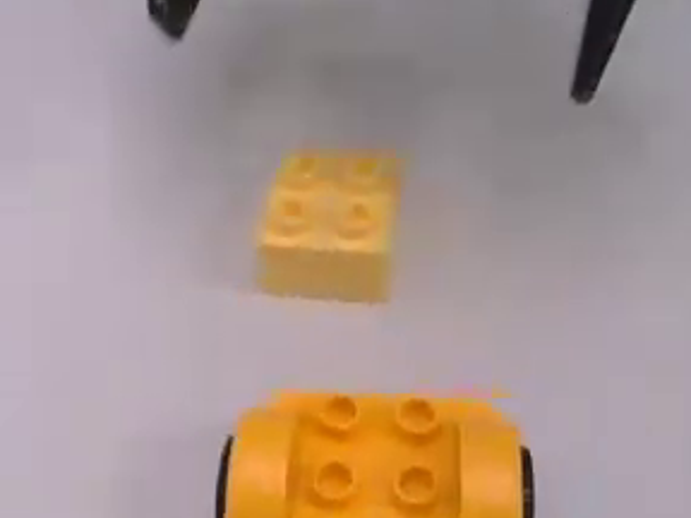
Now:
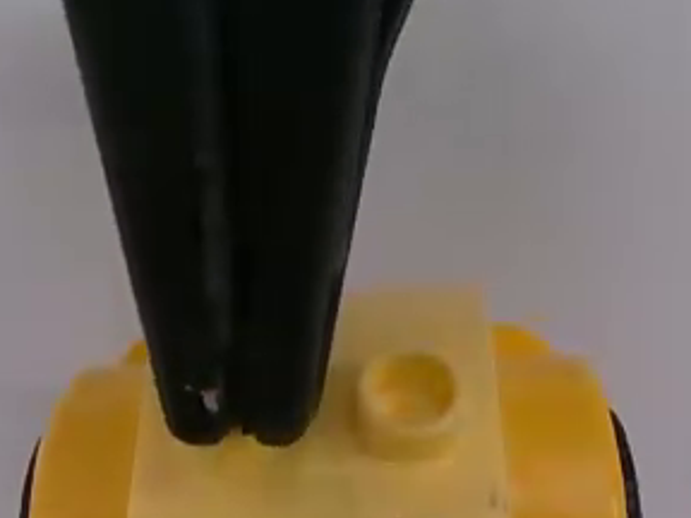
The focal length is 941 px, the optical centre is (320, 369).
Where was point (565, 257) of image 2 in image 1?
[486, 325]
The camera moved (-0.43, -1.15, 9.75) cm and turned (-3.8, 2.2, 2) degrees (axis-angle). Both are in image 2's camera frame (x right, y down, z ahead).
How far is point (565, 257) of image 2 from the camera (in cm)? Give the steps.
Same point in image 1: (486, 325)
Lens distortion: small
With the camera's turn undone = (486, 325) rotated by (3.8, -2.2, -2) degrees = (447, 257)
Disparity in x = 447 − 565 = -118 px
Pixels from centre = 447 − 320 = 127 px
Depth = (focal length × move right − pixels from centre × move ahead) ÷ disparity = (941 × (-0.43) − 127 × 9.75) ÷ (-118) = (-404.63 − 1238.25) ÷ (-118) = -1642.88 ÷ (-118) = 13.9 cm
